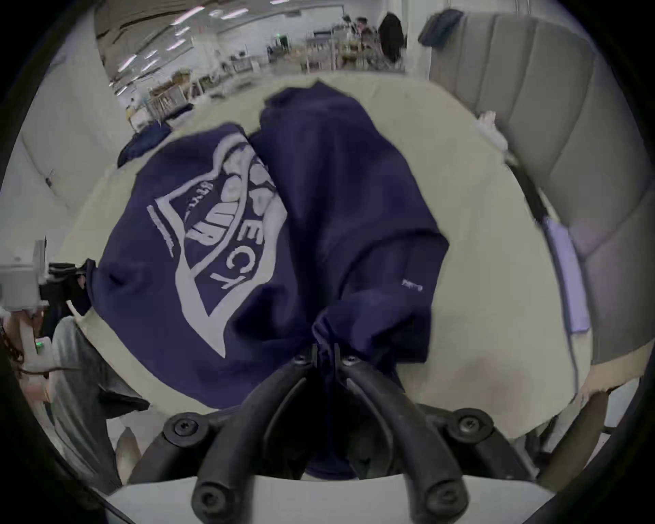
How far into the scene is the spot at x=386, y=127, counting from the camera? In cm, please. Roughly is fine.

about 24 centimetres

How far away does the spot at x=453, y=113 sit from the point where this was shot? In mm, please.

about 291 millimetres

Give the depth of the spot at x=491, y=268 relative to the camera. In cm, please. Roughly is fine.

about 14 centimetres

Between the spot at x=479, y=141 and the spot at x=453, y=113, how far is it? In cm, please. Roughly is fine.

about 13 centimetres

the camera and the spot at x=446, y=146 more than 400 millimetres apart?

nope

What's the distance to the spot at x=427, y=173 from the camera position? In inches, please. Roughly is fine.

about 7 inches

